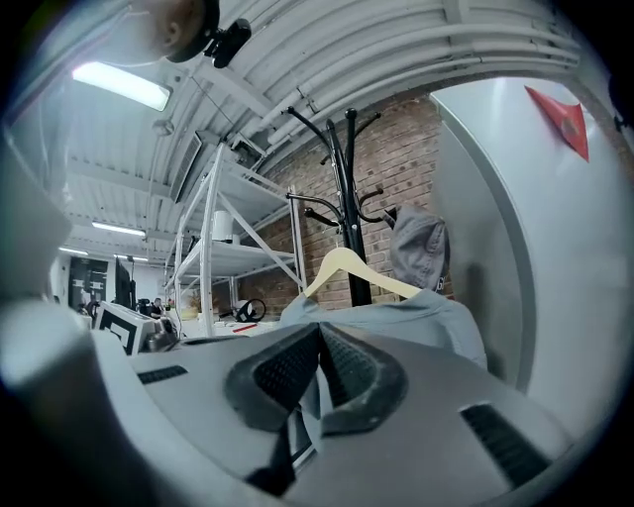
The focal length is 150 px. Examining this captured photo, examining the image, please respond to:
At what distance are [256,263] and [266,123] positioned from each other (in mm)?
1160

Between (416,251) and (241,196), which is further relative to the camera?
(241,196)

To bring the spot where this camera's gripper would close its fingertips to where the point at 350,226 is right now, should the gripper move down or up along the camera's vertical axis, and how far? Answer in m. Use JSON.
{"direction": "up", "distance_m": 0.116}

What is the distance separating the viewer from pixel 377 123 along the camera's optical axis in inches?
34.87

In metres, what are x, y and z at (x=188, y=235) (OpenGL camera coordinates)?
(-1.302, 0.156, -1.233)

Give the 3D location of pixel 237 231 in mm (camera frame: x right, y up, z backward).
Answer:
(-839, 203, -1444)

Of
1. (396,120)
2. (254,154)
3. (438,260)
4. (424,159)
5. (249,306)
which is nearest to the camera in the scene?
(438,260)

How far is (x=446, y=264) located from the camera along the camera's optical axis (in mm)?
242

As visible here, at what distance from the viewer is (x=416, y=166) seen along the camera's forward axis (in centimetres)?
73.1

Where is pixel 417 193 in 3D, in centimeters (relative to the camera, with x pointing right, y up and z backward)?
(56.1, 32.2, -72.5)

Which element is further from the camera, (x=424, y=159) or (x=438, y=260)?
(x=424, y=159)

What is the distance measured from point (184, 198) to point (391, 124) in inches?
106.61

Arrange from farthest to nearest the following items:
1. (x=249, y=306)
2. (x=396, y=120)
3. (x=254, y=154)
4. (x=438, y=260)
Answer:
(x=254, y=154) > (x=249, y=306) > (x=396, y=120) > (x=438, y=260)

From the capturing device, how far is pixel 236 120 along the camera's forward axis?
3.848ft

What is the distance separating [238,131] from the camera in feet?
4.274

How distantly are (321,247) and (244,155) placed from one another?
1437mm

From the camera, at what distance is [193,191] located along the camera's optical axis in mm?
1610

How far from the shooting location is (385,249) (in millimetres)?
800

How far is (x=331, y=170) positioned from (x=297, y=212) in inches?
16.45

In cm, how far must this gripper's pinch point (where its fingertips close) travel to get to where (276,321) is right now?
84.2

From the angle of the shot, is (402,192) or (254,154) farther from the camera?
(254,154)

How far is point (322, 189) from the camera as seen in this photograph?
1100mm

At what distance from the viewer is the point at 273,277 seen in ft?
4.166

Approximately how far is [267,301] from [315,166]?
125.5 centimetres

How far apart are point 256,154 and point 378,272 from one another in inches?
73.50

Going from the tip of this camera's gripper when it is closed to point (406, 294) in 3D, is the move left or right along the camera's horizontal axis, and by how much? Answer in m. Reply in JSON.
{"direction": "right", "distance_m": 0.160}

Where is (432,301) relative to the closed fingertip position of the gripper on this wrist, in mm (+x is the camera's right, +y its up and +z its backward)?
(183, -25, -85)
